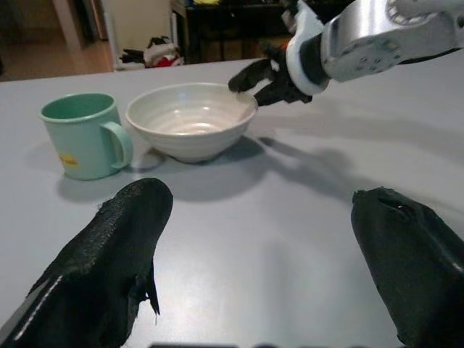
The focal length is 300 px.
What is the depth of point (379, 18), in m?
0.23
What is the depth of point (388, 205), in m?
0.08
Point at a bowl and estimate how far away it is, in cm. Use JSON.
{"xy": [190, 119], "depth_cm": 41.0}
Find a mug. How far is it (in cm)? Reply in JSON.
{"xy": [84, 134], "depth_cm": 30.1}
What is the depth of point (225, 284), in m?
0.23
